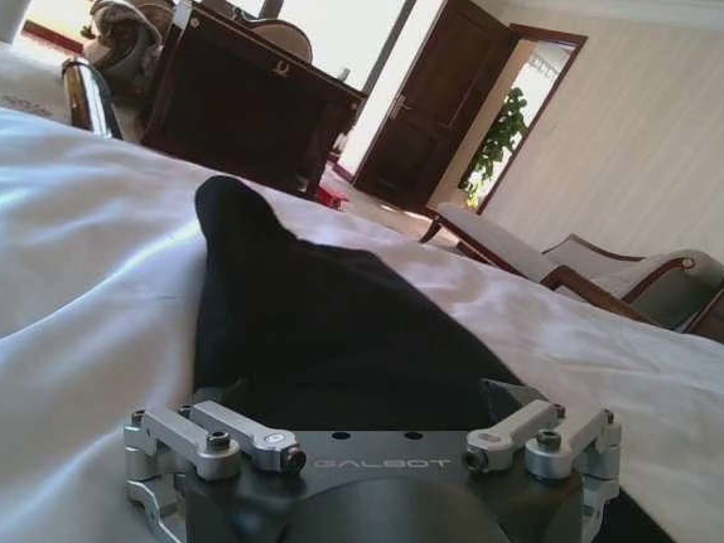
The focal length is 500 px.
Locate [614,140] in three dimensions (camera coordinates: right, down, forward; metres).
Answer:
(1.910, -0.993, 3.804)

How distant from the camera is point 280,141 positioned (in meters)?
3.346

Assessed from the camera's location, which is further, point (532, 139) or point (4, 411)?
point (532, 139)

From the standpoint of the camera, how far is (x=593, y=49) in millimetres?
4093

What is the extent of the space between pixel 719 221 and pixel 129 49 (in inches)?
150.02

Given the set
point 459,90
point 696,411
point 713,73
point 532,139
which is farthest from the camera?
point 459,90

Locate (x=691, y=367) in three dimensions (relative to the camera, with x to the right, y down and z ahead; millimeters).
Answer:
(486, 142, 741)

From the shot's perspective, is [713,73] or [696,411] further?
[713,73]

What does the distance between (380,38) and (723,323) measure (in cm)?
362.1

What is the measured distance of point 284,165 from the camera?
347.5cm

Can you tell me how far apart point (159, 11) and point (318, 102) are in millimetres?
1235

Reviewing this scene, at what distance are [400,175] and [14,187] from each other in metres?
4.901

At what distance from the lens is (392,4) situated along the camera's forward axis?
4.559 m

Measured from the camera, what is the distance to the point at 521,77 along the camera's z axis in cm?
487.1

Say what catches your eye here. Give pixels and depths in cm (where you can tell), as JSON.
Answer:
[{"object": "black clothes", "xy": [310, 324]}, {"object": "white bed", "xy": [46, 222], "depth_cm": 23.5}]

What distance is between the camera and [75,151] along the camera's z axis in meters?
0.329

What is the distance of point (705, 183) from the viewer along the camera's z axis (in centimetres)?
327.7

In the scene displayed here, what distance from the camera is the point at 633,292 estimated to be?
9.040 ft
